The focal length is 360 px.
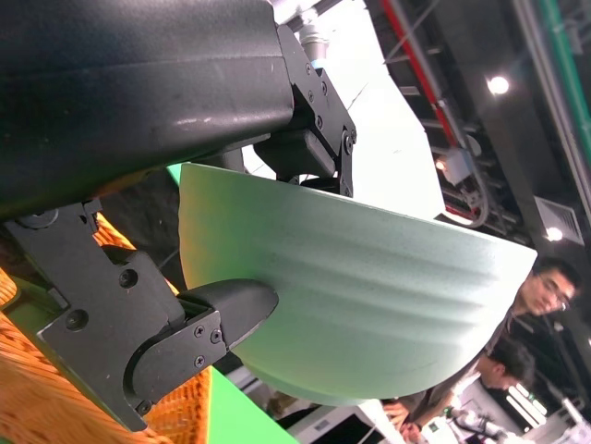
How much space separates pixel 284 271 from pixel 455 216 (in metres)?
5.392

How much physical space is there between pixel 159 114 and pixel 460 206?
17.471ft

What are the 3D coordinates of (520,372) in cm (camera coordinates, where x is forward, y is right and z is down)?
(157.8, 96.6, 66.0)

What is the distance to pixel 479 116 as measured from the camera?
3557 millimetres

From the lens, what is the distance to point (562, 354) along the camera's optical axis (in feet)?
15.460

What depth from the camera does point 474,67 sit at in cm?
326.1

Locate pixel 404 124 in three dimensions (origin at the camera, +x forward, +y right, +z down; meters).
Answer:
(1.962, 0.561, -0.532)

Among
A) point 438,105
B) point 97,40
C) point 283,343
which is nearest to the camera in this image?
point 97,40

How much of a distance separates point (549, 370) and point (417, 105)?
4.014 metres

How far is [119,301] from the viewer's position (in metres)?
0.099

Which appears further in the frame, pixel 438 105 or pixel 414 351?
pixel 438 105

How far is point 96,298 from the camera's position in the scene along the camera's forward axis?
94 mm

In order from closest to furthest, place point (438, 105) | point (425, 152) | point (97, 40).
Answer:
point (97, 40)
point (425, 152)
point (438, 105)

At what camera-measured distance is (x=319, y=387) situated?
0.169 m

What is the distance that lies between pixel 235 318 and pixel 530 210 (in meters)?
4.317

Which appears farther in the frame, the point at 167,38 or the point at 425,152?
the point at 425,152

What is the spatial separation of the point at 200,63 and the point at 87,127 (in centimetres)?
3.1

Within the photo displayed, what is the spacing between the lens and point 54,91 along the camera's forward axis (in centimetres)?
6.4

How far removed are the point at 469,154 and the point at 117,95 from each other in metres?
4.569

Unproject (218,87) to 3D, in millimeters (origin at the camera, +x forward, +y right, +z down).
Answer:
(89, -21, -33)

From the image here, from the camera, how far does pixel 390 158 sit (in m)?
2.015

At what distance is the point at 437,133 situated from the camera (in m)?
4.496
